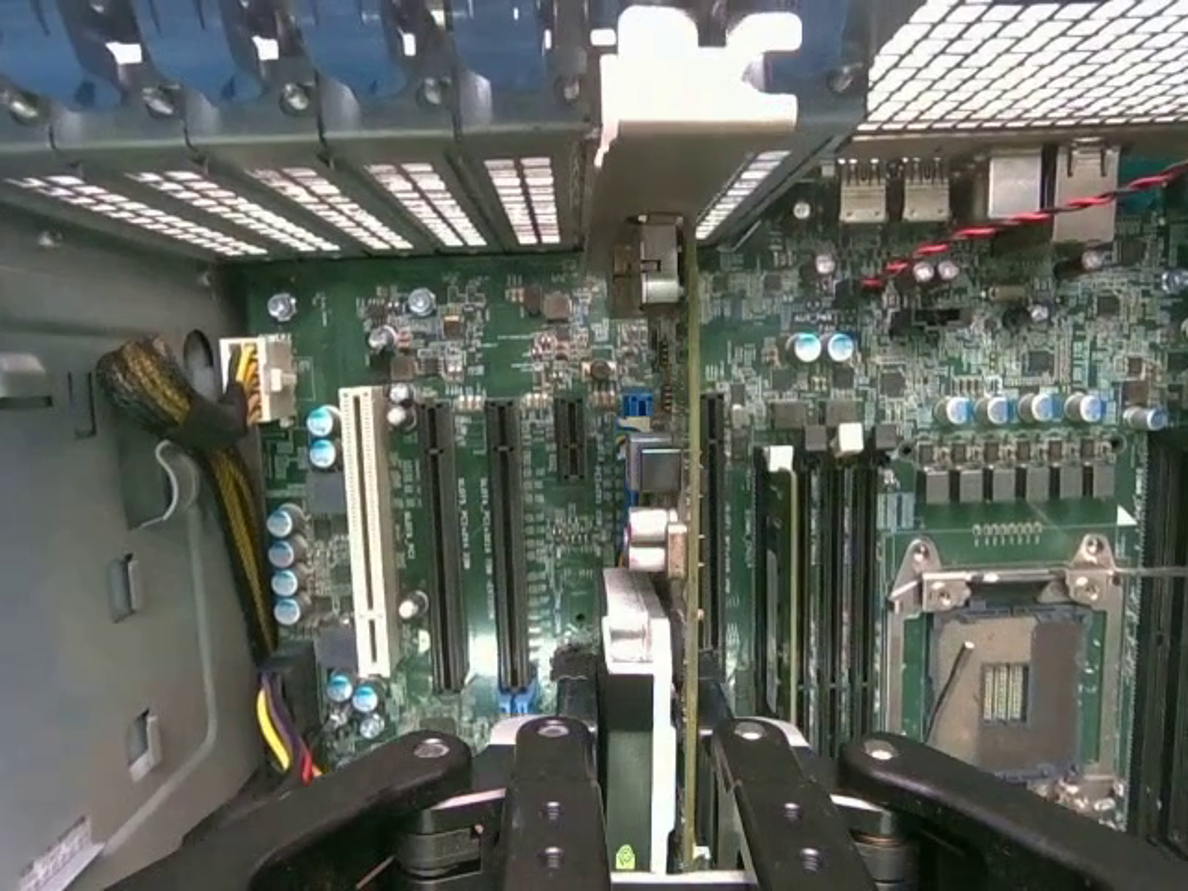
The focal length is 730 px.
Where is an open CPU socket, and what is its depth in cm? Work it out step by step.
Location: (1003, 676)
Endpoints: (887, 666), (1121, 673)
Apparent span = √((1121 − 887)² + (673 − 666)²) = 234 px
True span ≈ 7.7 cm
Distance = focal length × true span / apparent span = 730 × 7.7 / 234 = 24.0 cm
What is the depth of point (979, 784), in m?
0.09
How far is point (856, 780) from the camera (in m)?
0.10
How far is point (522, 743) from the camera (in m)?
0.10
